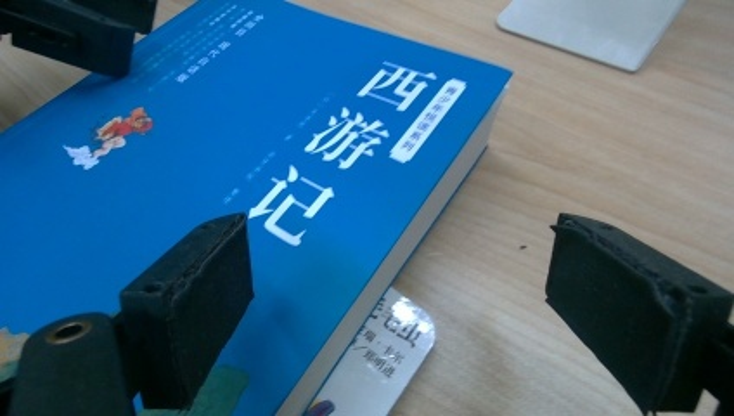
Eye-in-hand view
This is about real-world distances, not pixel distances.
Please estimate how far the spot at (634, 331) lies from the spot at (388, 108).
4 inches
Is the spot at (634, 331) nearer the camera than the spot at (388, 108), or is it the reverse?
the spot at (634, 331)
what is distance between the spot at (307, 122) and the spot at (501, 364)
4 inches
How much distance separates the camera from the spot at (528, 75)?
8 inches
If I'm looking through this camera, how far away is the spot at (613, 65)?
8 inches
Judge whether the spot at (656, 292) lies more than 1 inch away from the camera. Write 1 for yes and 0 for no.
1
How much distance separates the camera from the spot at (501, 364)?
5 inches
